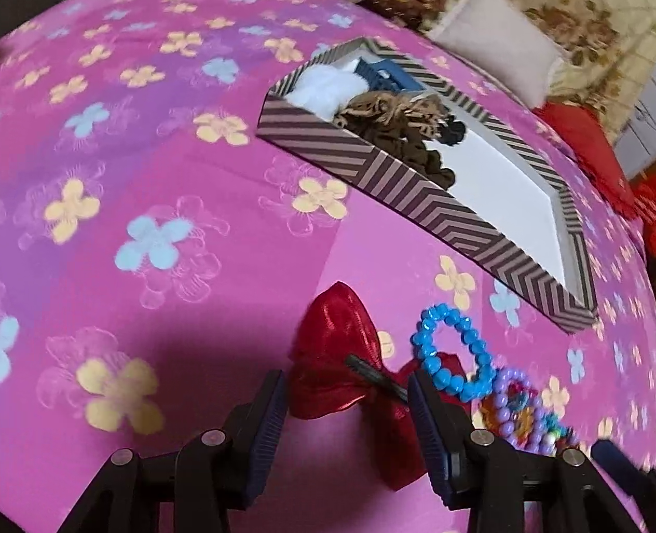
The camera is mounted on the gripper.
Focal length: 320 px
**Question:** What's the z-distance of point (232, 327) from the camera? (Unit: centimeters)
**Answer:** 14.5

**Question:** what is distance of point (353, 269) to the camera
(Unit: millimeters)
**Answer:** 185

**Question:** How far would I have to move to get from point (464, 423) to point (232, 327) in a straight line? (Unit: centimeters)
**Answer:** 10.9

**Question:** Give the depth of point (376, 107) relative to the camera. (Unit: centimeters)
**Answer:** 19.8

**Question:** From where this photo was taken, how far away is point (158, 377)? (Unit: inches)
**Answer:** 4.8

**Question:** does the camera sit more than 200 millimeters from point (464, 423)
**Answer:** no

